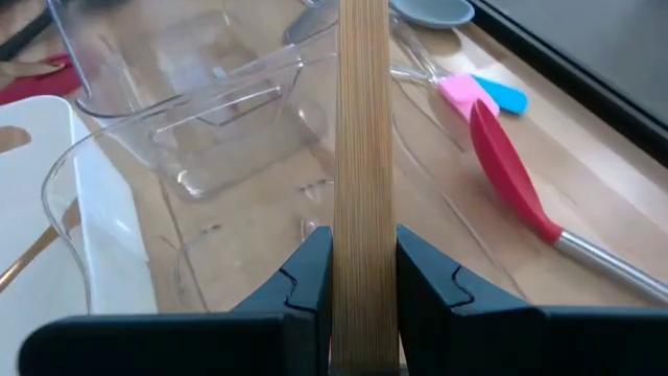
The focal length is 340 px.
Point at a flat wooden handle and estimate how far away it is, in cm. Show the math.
Position in the image: (364, 124)
Endpoints: (334, 188), (391, 188)
Size in the image = 391 - 334 = 57 px
Physical size ≈ 1.6 cm
Depth = focal length · physical size / size in the image = 340 · 1.6 / 57 = 9.5 cm
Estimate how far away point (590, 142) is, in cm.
28.7
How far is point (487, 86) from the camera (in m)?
0.32
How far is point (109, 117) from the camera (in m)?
0.31
